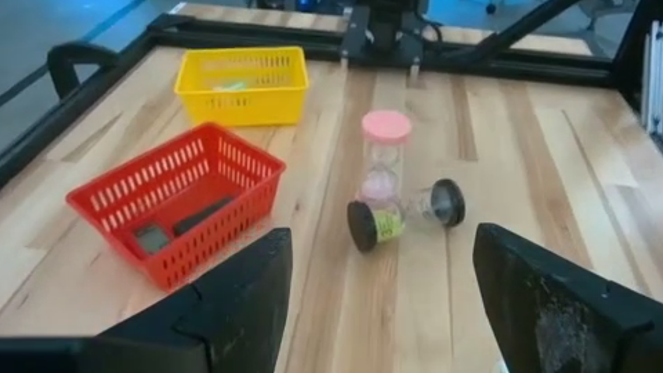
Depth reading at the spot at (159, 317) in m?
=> 0.064 m
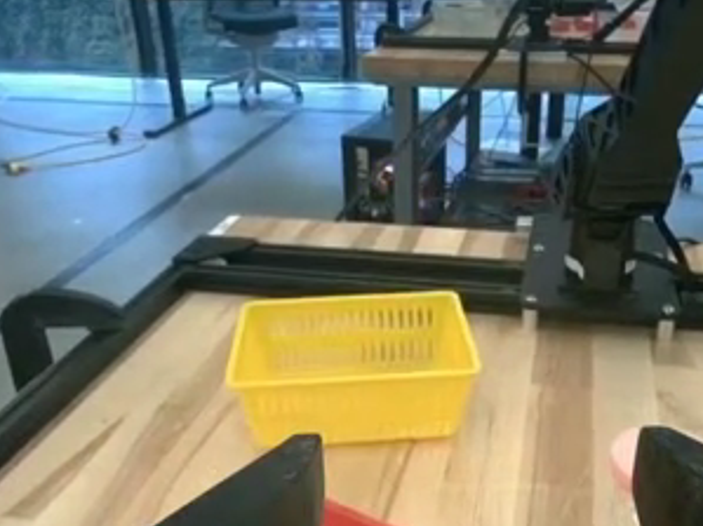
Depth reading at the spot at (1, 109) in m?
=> 5.042 m
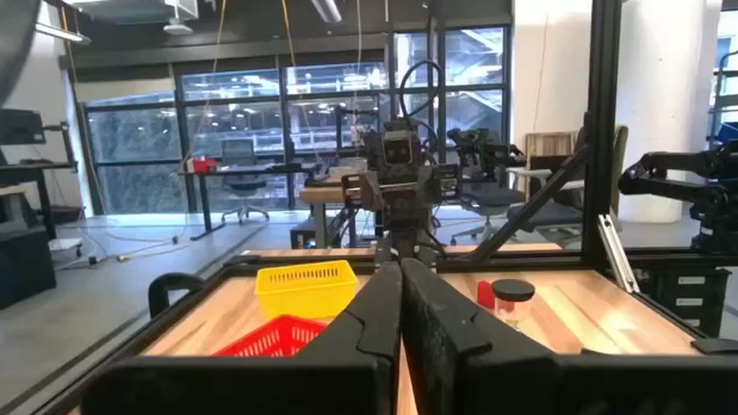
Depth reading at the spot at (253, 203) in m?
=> 4.957 m
